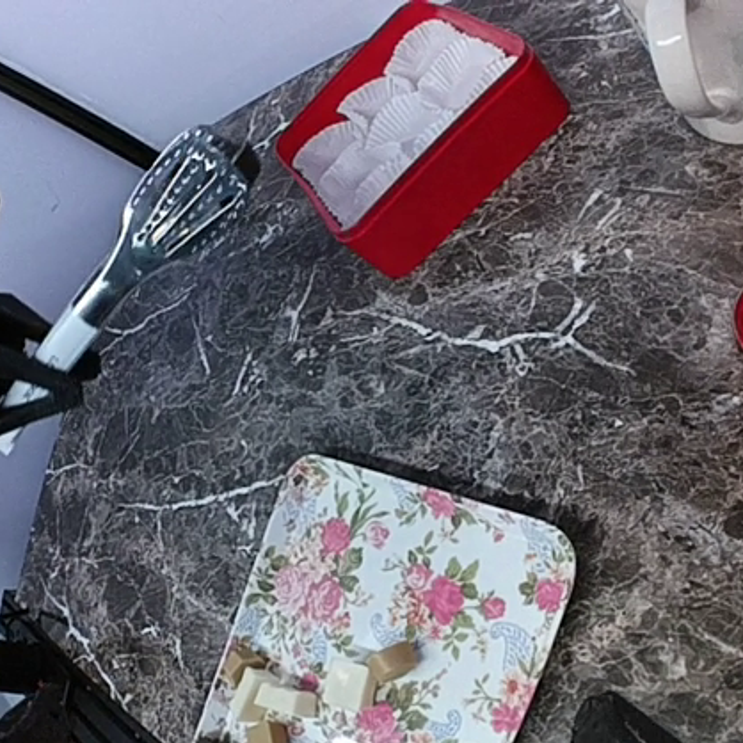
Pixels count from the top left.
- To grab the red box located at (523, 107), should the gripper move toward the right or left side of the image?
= right
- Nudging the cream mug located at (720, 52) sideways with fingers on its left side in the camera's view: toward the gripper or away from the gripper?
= away from the gripper
